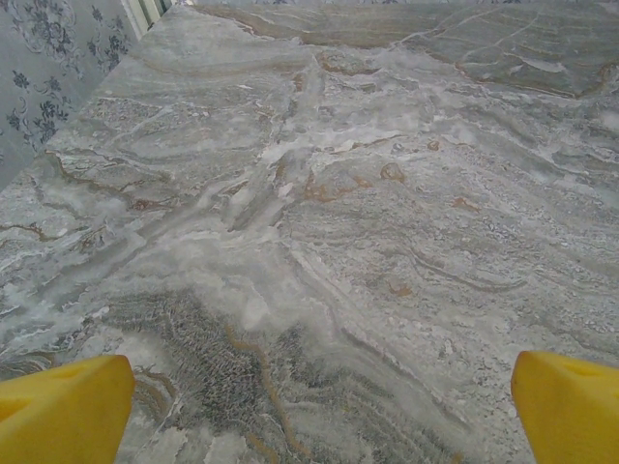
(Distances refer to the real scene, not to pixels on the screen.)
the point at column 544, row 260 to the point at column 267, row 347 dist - 13.1 cm
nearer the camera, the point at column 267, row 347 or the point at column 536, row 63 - The point at column 267, row 347
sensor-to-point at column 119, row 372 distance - 8.9 cm
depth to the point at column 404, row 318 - 16.2 cm
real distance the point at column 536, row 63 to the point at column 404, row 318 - 22.8 cm
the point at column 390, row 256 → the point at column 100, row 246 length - 15.1 cm
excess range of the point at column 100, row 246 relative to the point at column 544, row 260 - 2.7 cm
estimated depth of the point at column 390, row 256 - 18.1 cm
